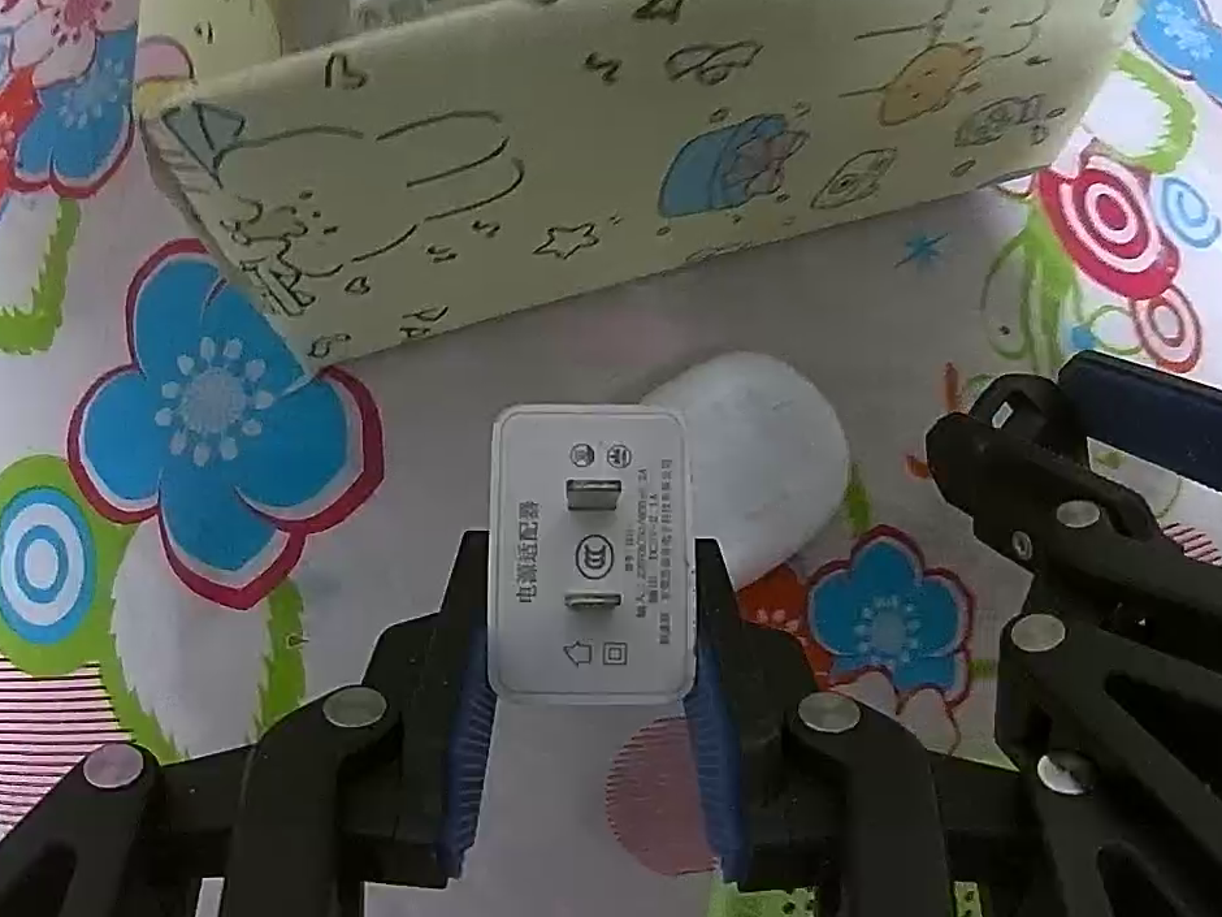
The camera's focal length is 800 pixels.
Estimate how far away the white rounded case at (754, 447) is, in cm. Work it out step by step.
Physical size ≈ 4.5 cm
Edges: (717, 357), (798, 553)
Size in the image = √((798 − 717)² + (553 − 357)²) = 212 px
Distance from the camera = focal length × physical size ÷ size in the image = 800 × 4.5 ÷ 212 = 17.0 cm
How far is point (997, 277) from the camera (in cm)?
19.6
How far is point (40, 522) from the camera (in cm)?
17.0
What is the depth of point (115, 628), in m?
0.161
